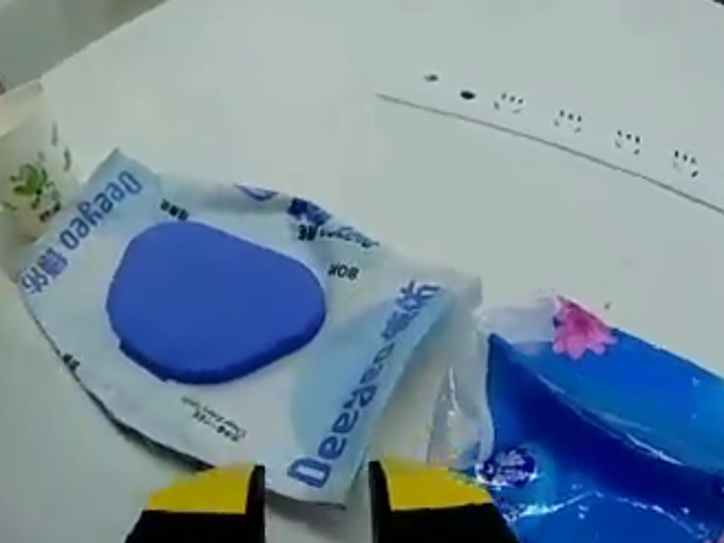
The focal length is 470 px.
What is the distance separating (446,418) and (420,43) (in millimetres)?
328

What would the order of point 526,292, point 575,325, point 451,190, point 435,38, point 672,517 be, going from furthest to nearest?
point 435,38 > point 451,190 > point 526,292 > point 575,325 > point 672,517

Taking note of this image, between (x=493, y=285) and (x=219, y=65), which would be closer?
(x=493, y=285)

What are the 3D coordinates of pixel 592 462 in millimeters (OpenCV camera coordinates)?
(72, 58, 122)

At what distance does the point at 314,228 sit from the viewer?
21.7 centimetres

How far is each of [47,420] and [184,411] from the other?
7.7 cm

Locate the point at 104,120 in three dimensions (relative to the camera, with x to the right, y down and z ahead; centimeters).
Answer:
(-21.4, -12.9, 33.5)

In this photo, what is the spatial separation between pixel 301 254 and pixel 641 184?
0.197 m

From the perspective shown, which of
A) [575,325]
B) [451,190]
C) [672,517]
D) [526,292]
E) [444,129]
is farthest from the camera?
[444,129]

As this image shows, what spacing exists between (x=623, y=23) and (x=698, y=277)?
0.363 meters

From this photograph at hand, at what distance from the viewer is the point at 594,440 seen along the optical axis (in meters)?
0.120

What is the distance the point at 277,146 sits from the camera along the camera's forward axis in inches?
10.88

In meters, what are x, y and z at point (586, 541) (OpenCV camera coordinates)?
(0.073, 0.084, 0.116)

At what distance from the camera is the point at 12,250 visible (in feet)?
0.792

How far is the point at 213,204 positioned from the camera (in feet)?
0.762

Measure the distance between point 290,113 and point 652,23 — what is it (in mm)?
442

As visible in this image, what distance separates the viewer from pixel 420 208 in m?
0.231

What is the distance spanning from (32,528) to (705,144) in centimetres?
44.1

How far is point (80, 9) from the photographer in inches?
131.86

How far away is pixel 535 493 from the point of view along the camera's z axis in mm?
128

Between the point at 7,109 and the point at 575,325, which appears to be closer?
the point at 575,325

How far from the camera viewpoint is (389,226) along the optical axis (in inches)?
8.83
